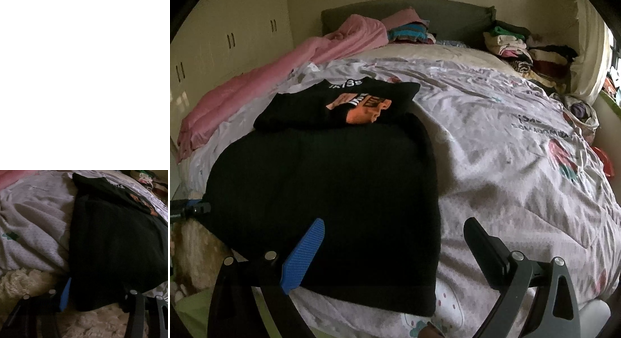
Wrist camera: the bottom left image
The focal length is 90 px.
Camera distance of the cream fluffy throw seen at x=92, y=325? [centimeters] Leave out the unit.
8.7

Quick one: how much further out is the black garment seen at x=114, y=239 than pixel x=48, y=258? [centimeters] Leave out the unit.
2.2

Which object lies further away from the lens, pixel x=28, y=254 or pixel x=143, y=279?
pixel x=143, y=279

